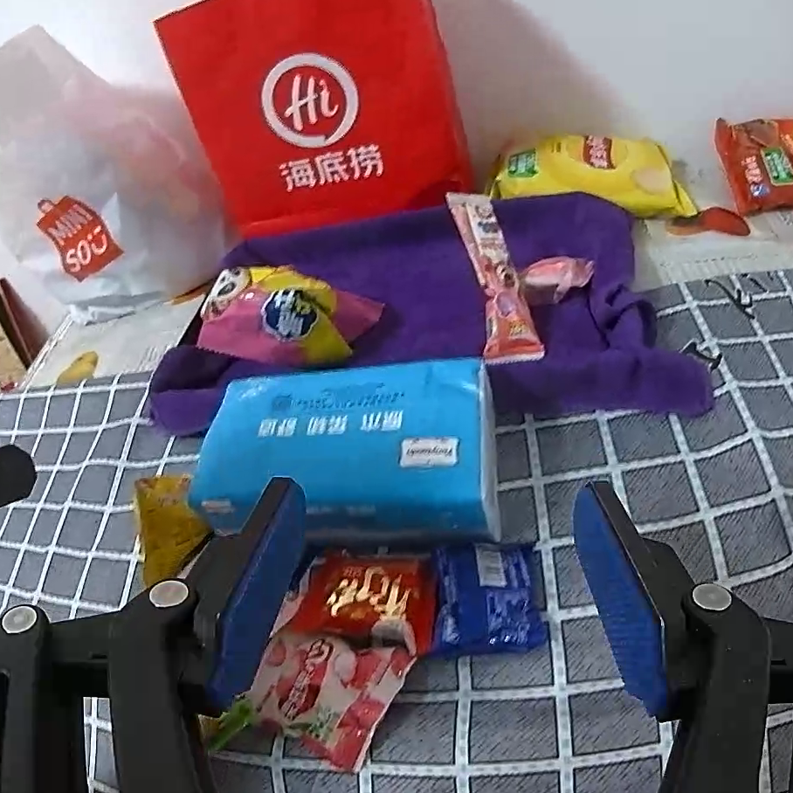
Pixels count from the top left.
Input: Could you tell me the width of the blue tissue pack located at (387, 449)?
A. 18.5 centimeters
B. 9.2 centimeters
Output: B. 9.2 centimeters
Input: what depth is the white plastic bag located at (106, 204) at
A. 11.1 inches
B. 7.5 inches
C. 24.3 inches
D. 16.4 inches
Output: D. 16.4 inches
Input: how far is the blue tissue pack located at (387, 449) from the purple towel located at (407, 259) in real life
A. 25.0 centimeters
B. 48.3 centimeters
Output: A. 25.0 centimeters
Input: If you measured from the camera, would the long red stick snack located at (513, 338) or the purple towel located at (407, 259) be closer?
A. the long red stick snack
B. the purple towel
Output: A. the long red stick snack
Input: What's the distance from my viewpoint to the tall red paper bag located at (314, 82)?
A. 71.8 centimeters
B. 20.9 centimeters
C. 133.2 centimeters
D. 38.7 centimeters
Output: D. 38.7 centimeters
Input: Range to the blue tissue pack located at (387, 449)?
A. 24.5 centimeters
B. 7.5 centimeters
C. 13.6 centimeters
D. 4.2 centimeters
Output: A. 24.5 centimeters
